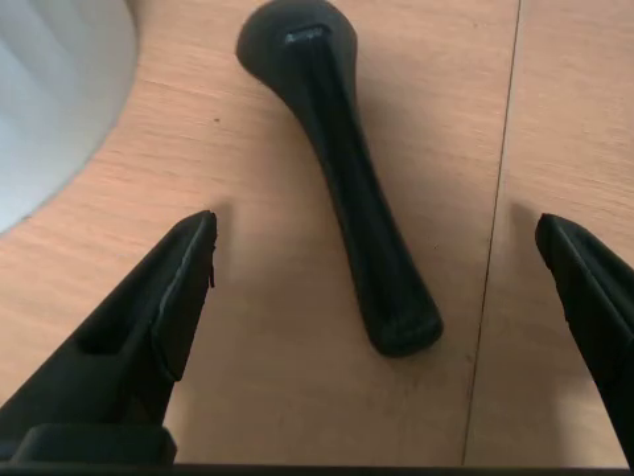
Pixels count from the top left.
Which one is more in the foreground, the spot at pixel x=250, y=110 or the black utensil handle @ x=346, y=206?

the black utensil handle @ x=346, y=206

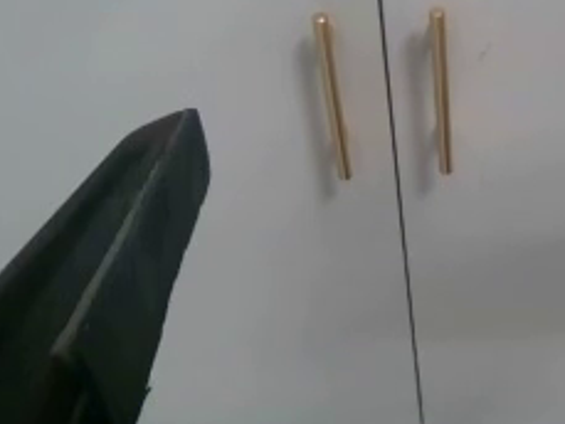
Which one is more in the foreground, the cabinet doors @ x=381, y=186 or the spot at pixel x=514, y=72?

the spot at pixel x=514, y=72

